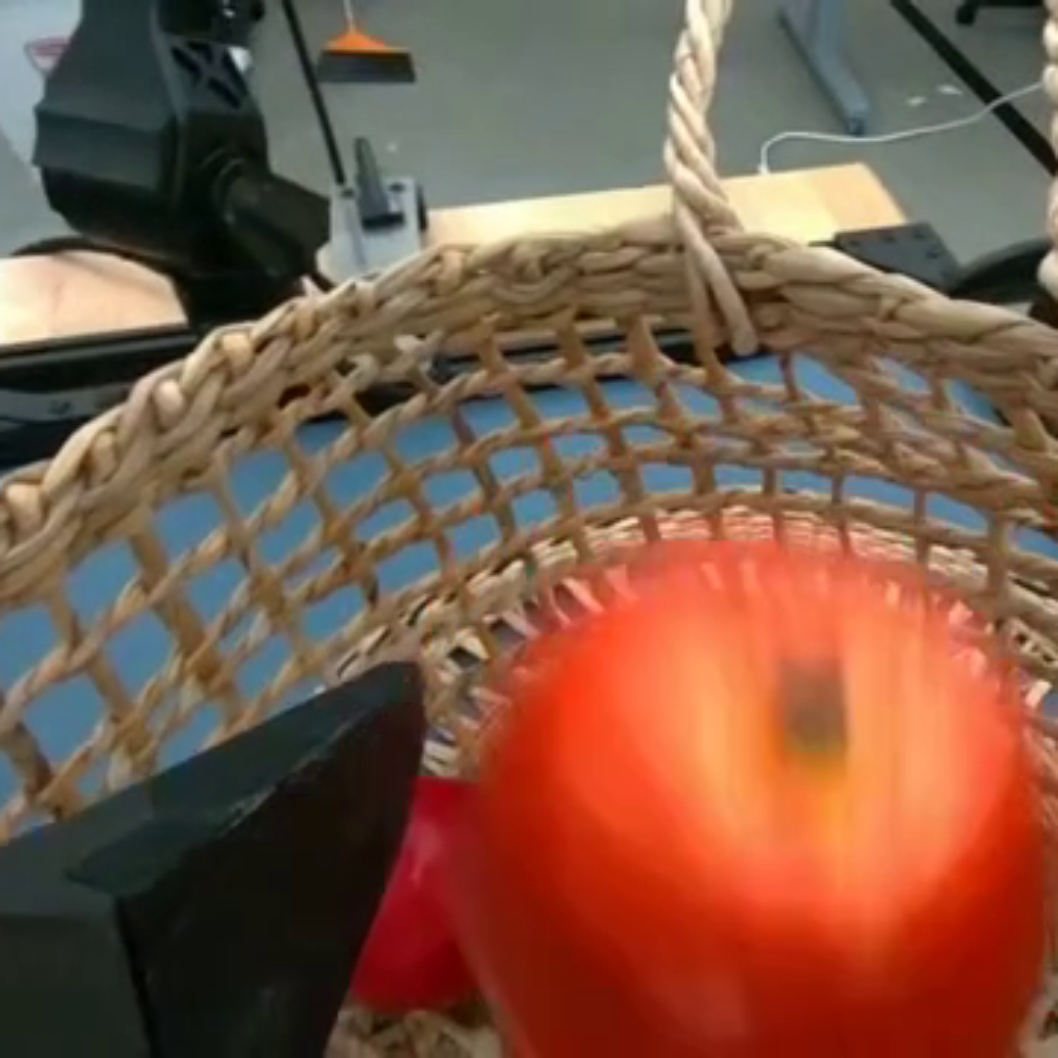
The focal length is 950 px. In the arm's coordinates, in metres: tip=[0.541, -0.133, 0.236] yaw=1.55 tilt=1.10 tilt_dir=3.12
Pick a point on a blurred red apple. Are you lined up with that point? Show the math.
Blurred red apple: pixel (771, 809)
Going straight down, the gripper lands at: (759, 727)
Offset right in the picture ≈ 0.001 m
Offset up in the picture ≈ -0.010 m
Picture right, in the arm's axes = (cos(yaw), sin(yaw)) = (cos(1.55), sin(1.55)) = (0.021, 1.000)
Picture up, in the arm's axes = (-sin(yaw), cos(yaw)) = (-1.000, 0.021)
Move = offset right · picture right + offset up · picture up = 0.001 · (0.021, 1.000) + (-0.010) · (-1.000, 0.021) = (0.010, 0.001) m
Goal = tip + move = (0.541, -0.133) + (0.010, 0.001) = (0.551, -0.132) m
Distance to move = √(0.010² + 0.001²) = 0.010 m
Lined up (within 0.02 m)? 0.010 < 0.02, so yes
